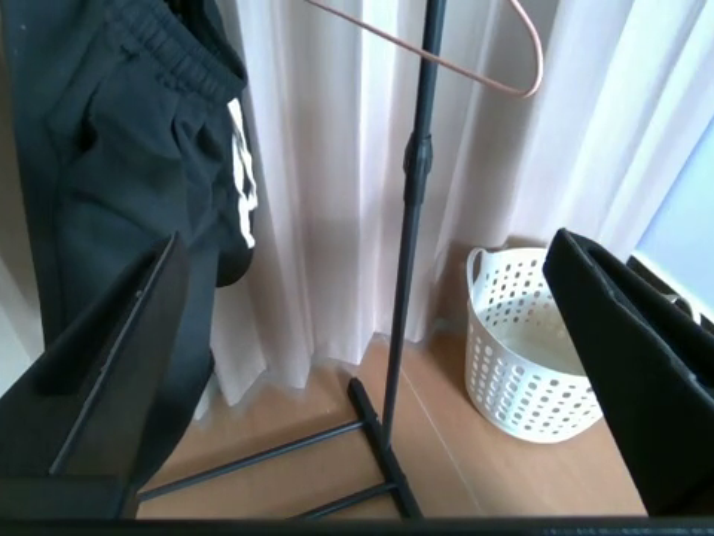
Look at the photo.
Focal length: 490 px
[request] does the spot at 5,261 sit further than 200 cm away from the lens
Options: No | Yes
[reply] No
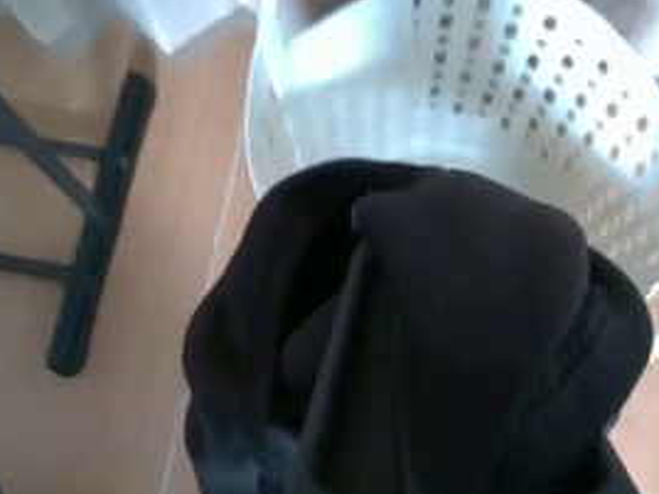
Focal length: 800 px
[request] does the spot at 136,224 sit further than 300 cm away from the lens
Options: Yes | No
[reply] No
